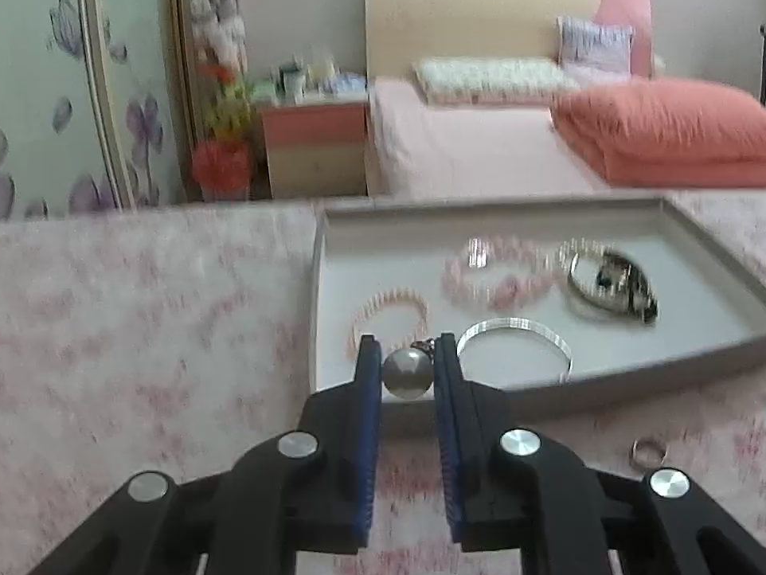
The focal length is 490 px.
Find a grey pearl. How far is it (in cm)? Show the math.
Position in the image: (406, 373)
Opposite edges: (405, 347), (410, 398)
Apparent span = sqrt((410 - 405)**2 + (398 - 347)**2) = 51 px
Real span ~ 1.3 cm
Depth = focal length * real span / apparent span = 490 * 1.3 / 51 = 12.5 cm
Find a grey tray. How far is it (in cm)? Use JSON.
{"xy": [689, 367], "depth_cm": 24.3}
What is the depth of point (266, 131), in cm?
195.6
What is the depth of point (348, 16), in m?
2.093
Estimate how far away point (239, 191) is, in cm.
197.2
